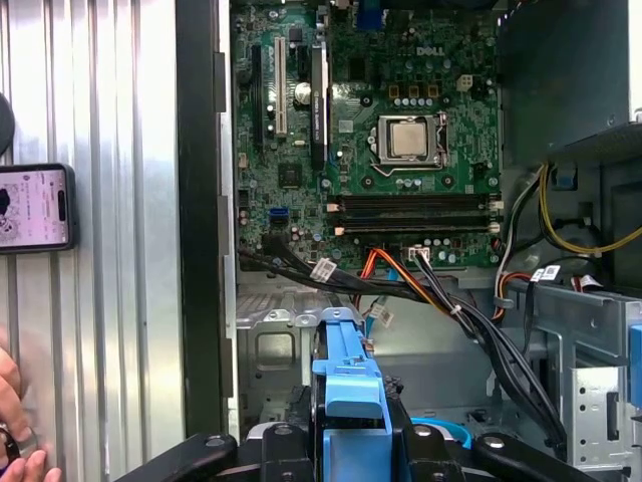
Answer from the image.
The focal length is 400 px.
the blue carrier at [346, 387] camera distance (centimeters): 11.4
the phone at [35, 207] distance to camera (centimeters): 35.6
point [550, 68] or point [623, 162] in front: point [550, 68]
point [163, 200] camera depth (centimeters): 37.3
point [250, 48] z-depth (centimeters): 35.9
